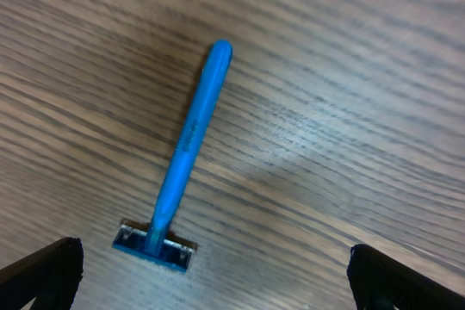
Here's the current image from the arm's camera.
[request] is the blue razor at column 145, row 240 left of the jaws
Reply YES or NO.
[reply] YES
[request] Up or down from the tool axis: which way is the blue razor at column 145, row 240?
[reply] down
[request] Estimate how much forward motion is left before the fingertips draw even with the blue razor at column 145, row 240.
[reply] 3.5 centimetres
